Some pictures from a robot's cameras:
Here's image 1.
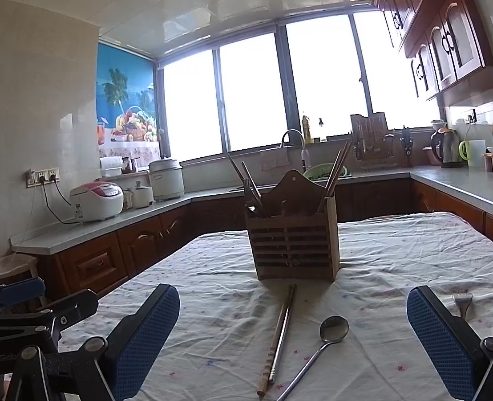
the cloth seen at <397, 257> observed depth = 1.4 ft
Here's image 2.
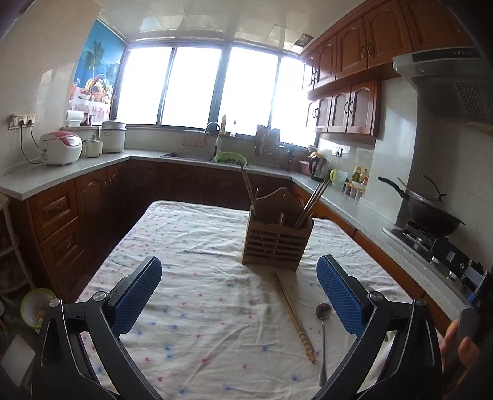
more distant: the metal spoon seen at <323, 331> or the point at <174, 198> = the point at <174, 198>
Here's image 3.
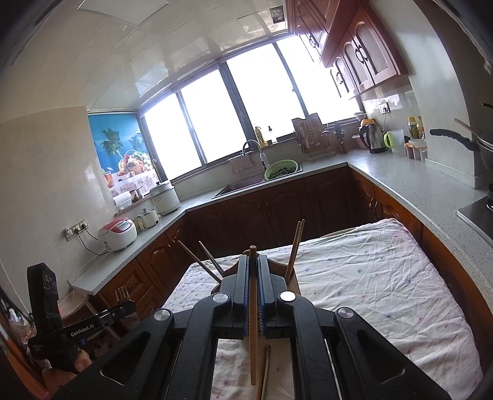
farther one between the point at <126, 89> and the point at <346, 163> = the point at <126, 89>
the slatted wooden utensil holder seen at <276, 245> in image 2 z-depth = 1.4 ft
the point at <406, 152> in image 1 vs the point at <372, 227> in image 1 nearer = the point at <372, 227> in image 1
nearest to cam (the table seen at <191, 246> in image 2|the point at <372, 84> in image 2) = the table seen at <191, 246> in image 2
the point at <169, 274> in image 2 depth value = 1.2 ft
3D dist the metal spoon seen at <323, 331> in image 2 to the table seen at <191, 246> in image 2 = 1.2 ft
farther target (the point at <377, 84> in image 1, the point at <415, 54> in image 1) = the point at <377, 84> in image 1
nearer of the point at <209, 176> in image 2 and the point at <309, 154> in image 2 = the point at <209, 176> in image 2
